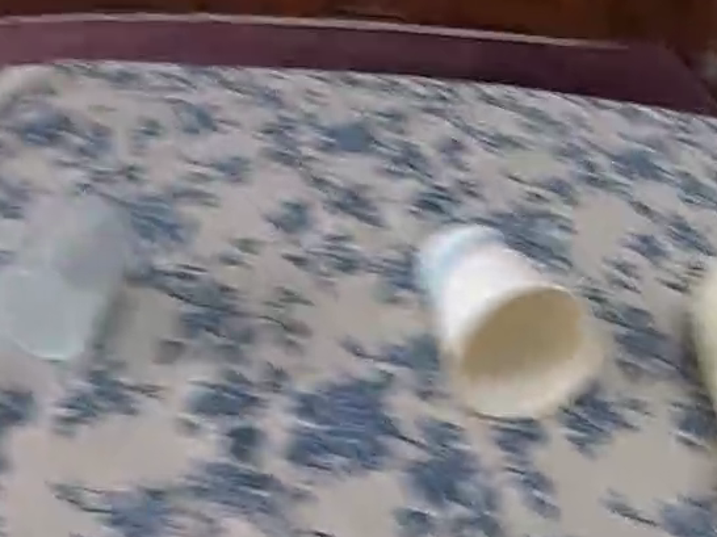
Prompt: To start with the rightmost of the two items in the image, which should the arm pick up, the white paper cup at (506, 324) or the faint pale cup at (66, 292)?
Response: The white paper cup

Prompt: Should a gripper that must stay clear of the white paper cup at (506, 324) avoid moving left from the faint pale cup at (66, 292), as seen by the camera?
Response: No

